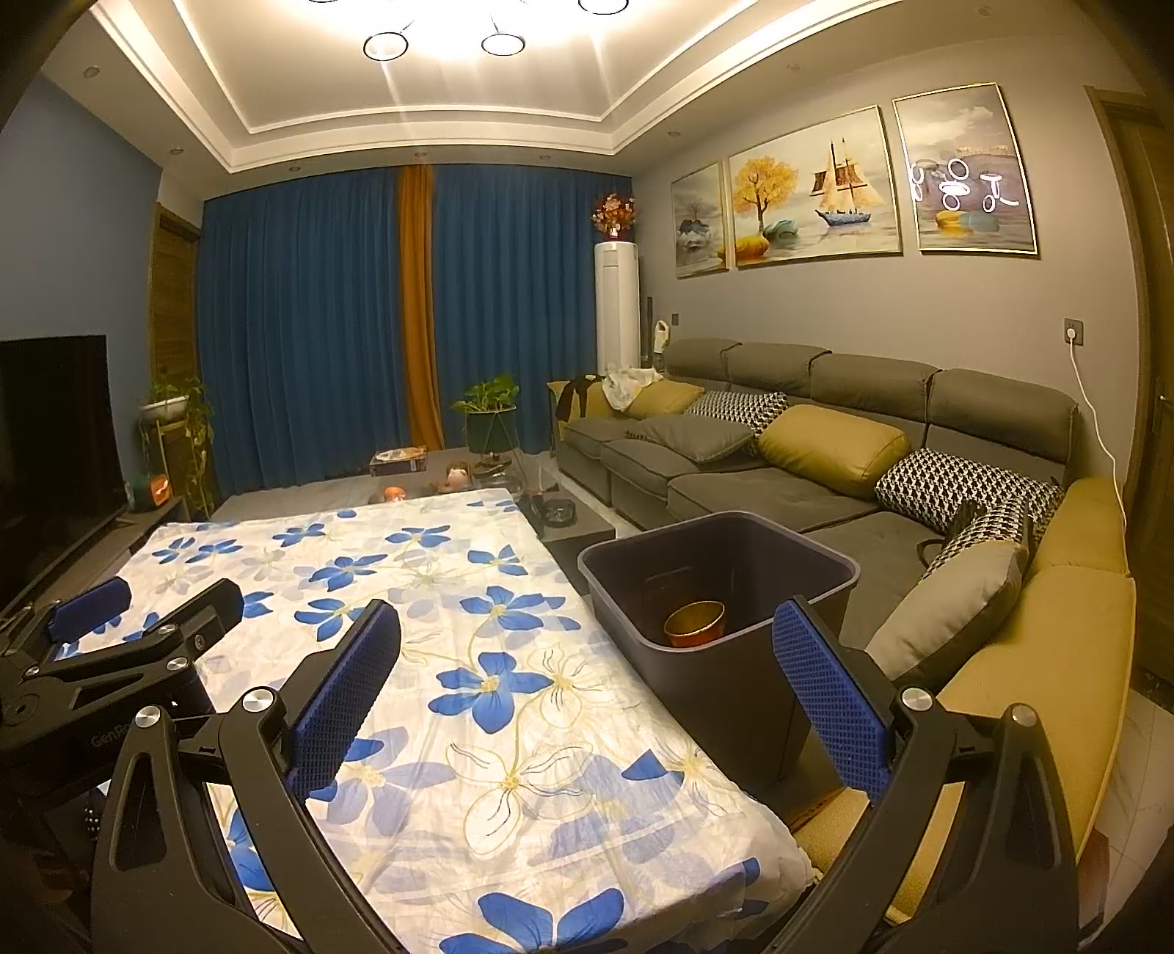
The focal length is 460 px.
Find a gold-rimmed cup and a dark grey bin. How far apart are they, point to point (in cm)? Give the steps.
Gold-rimmed cup: pixel (695, 623), depth ~ 51.1 cm
Dark grey bin: pixel (741, 646), depth ~ 30.4 cm
Difference across the image ~ 5.1 cm
Depth difference = 51.1 - 30.4 = 20.7 cm
Total distance = sqrt(difference across the image**2 + depth difference**2) = sqrt(5.1**2 + 20.7**2) = 21.3 cm
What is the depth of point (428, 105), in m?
2.11
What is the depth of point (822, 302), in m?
1.98
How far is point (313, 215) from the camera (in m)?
2.53
